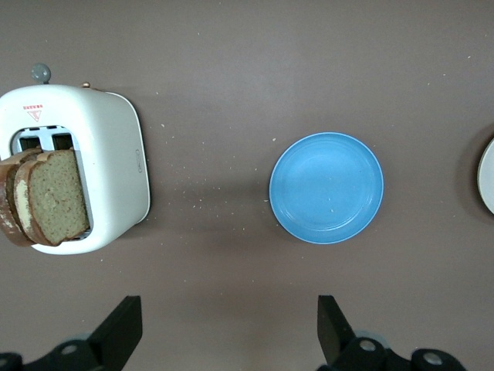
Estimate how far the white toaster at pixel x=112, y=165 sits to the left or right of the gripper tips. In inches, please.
7 in to the left.
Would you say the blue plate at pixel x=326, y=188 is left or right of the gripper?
Right.
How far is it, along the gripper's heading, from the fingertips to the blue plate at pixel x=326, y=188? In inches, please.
~15 in.
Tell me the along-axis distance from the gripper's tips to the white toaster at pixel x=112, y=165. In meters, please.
~0.25 m.
